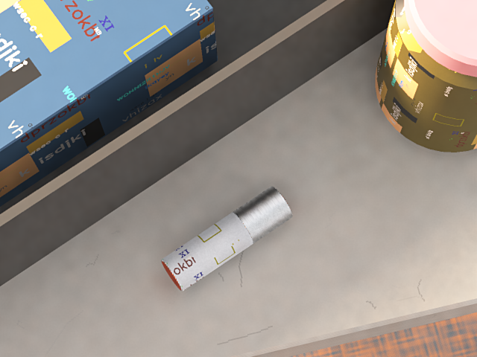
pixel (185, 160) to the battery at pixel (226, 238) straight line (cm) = 5.1
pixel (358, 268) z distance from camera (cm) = 62.1
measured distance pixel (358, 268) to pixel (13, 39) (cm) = 19.7
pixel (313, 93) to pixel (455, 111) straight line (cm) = 9.1
